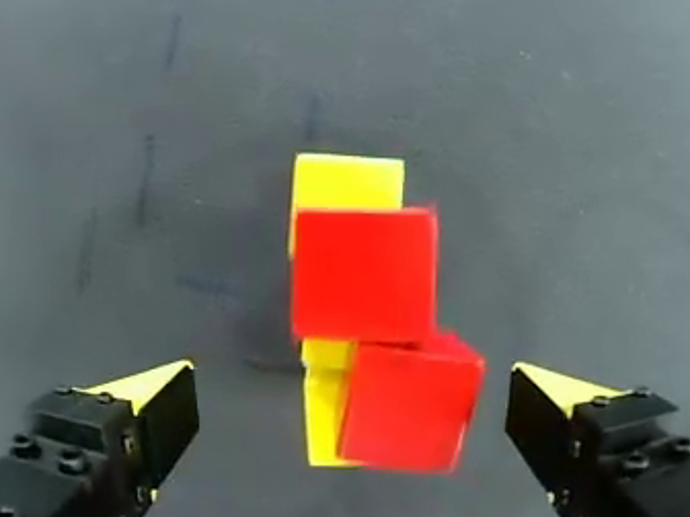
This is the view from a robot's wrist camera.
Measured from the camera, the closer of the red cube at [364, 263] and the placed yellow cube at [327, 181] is the red cube.
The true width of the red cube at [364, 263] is 0.031 meters.
